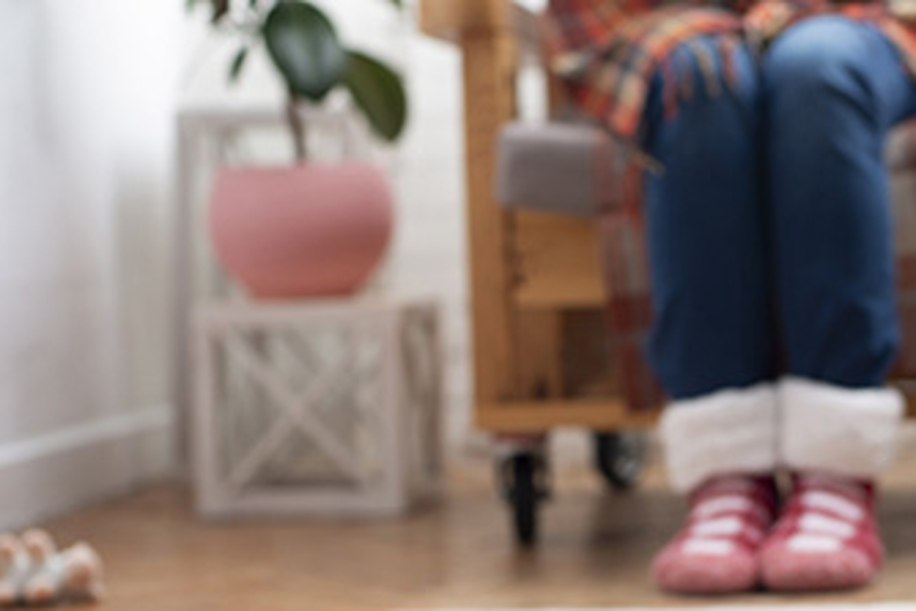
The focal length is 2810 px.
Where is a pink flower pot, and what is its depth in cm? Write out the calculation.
Pixel: (300, 226)
Endpoints: (209, 231), (393, 223)
Size in pixels = √((393 - 209)² + (231 - 223)²) = 184 px
Physical size ≈ 18.5 cm
Distance from the camera = focal length × physical size / size in pixels = 2810 × 18.5 / 184 = 282.5 cm
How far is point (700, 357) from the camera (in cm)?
230.2
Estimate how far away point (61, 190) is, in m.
2.915
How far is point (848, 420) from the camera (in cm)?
227.3
